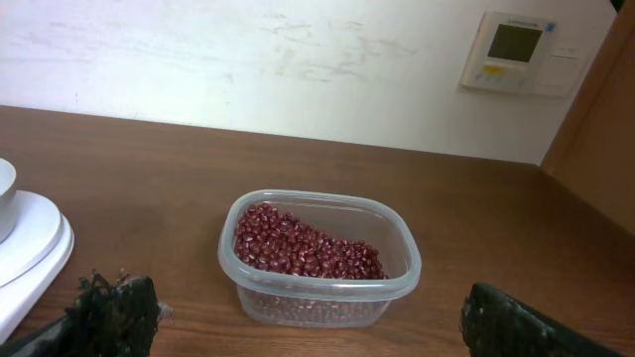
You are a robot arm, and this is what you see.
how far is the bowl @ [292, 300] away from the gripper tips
16.5 centimetres

